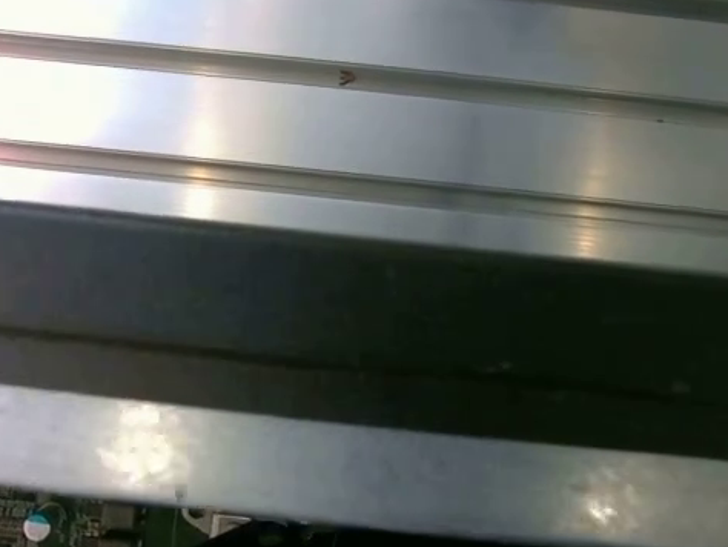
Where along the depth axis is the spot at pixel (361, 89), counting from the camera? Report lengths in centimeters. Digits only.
22.4
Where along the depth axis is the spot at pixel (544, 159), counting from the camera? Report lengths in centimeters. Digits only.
22.2
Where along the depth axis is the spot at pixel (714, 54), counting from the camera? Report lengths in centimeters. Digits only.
22.1
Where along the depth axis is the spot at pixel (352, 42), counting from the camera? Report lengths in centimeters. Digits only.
22.0
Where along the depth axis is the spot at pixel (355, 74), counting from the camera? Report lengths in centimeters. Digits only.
22.4
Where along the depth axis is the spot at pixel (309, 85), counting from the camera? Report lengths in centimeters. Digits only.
22.3
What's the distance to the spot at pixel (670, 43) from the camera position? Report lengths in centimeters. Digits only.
22.1
